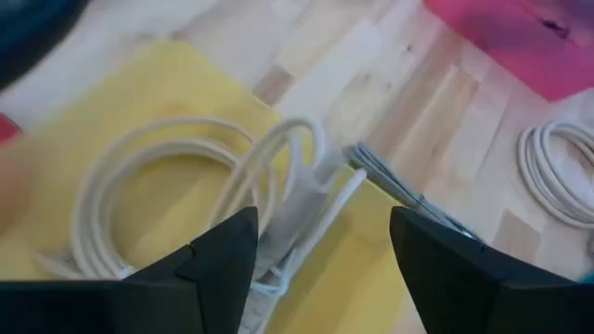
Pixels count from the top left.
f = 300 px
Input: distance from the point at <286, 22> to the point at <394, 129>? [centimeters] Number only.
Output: 18
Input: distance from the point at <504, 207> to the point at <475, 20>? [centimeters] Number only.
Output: 25
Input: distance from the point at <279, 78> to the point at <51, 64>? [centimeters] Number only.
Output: 21
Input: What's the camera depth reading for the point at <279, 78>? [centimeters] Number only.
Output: 32
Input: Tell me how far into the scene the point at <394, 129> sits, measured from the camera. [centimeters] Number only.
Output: 33
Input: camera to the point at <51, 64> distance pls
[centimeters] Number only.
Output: 27
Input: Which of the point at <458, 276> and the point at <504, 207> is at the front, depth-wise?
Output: point at <458, 276>
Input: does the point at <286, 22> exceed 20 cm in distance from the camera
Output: Yep
